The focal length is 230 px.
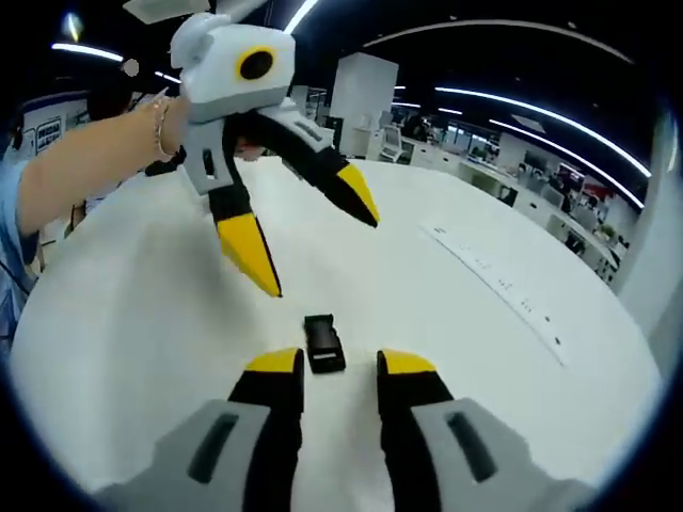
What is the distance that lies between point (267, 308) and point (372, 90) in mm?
5106

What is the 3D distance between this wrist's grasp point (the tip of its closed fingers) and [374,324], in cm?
3.2

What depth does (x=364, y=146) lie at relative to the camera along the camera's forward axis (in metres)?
4.26

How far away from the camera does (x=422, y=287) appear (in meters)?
0.20

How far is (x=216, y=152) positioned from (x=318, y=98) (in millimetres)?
5566

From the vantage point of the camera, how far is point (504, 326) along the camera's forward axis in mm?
168

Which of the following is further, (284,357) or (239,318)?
(239,318)

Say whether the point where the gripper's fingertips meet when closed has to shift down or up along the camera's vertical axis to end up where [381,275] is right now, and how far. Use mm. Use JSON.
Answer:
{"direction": "up", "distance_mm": 36}

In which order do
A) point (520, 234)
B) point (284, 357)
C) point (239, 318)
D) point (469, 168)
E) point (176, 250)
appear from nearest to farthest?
point (284, 357), point (239, 318), point (176, 250), point (520, 234), point (469, 168)

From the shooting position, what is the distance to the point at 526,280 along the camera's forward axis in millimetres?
246

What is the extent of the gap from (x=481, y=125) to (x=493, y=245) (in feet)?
15.64

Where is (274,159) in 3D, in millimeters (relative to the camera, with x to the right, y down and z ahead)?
(-176, -250, 534)

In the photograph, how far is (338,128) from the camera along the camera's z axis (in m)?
4.31

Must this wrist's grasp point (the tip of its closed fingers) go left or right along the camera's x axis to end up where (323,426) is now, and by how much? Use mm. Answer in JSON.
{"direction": "left", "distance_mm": 21}

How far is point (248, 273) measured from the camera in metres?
0.11

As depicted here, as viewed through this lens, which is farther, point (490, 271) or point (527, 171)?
point (527, 171)

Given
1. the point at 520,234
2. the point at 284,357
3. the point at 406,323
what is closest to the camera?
the point at 284,357

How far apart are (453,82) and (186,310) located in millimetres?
5468

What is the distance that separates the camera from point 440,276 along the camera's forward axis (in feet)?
0.72

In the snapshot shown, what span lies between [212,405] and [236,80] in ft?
0.51

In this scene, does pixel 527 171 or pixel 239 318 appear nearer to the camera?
pixel 239 318

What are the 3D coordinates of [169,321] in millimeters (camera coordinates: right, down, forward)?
(-124, 48, 121)

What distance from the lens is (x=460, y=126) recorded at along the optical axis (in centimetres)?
372.5

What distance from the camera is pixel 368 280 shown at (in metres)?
0.20

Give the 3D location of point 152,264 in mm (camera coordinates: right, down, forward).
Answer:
(-184, 9, 160)

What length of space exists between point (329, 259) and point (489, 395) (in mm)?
183

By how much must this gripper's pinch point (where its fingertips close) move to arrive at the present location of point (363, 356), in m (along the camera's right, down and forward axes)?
(0.002, 0.010, 0.006)
